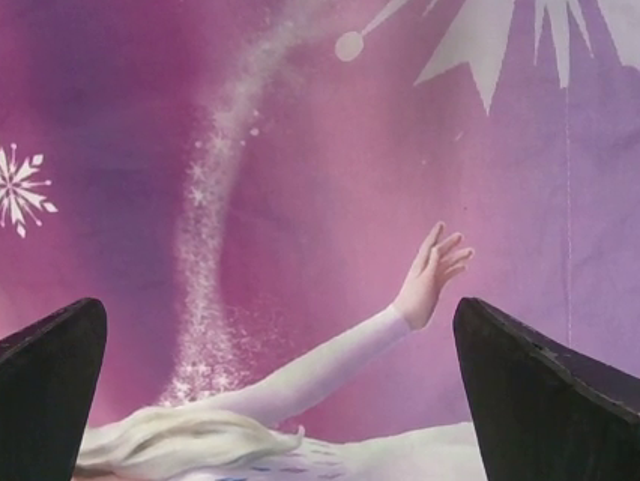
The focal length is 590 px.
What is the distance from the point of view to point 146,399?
294 millimetres

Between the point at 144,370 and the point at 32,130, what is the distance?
125 mm

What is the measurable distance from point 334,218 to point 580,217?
0.089m

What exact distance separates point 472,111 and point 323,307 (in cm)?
10.0

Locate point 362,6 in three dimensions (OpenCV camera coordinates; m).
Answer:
(0.014, -0.077, 0.193)

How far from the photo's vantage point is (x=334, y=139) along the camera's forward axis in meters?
0.215

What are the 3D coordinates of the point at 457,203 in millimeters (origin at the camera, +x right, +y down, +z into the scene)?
(50, -14, 219)

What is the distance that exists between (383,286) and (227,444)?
12.5 cm

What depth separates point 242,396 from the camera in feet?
0.930

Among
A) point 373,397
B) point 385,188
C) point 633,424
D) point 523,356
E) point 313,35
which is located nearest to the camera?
point 633,424

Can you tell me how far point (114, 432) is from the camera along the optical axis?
1.011ft

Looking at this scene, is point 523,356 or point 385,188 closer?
point 523,356

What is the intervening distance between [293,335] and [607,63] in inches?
6.27

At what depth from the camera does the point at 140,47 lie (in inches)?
8.24

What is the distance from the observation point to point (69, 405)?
12.3 cm

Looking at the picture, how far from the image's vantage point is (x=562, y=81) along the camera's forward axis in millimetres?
194

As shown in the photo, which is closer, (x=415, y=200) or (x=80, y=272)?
(x=415, y=200)

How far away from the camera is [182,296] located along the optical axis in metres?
0.258

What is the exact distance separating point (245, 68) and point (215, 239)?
0.072 meters

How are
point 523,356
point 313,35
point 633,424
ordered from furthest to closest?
point 313,35 → point 523,356 → point 633,424

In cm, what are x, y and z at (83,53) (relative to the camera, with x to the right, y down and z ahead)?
(-8.8, -7.0, 21.3)

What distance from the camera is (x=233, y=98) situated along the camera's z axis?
21.3 cm

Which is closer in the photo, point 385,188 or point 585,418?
point 585,418
